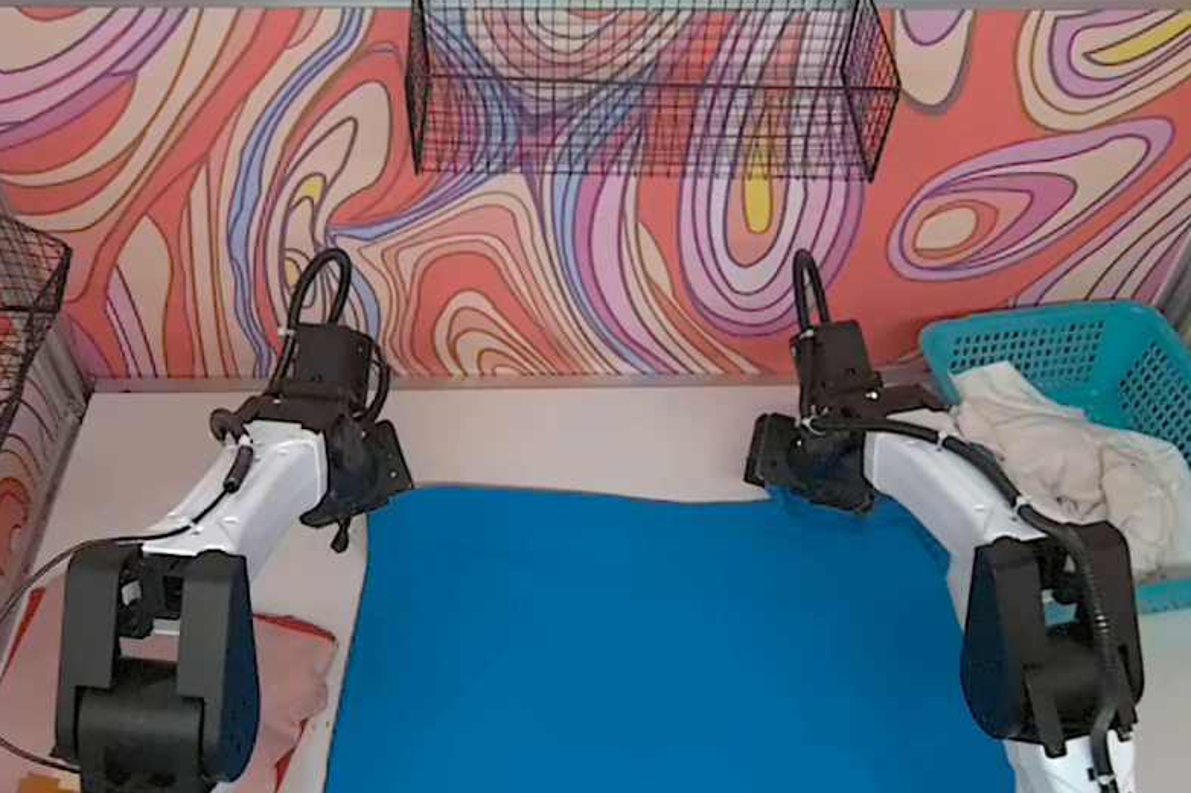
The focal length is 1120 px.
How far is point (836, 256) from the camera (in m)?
1.174
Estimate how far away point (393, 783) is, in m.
0.936
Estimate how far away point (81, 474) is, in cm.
118.8
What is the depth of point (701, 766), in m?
0.965
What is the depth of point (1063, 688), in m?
0.680
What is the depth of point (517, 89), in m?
1.027
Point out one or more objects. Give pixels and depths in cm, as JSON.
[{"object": "blue t shirt", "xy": [751, 738], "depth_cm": 96.3}]
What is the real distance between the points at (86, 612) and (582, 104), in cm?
67.6
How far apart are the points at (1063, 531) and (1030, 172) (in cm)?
53.7
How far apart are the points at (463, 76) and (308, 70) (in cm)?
14.0
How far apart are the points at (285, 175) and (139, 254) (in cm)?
18.8
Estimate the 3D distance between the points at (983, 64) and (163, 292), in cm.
84.7
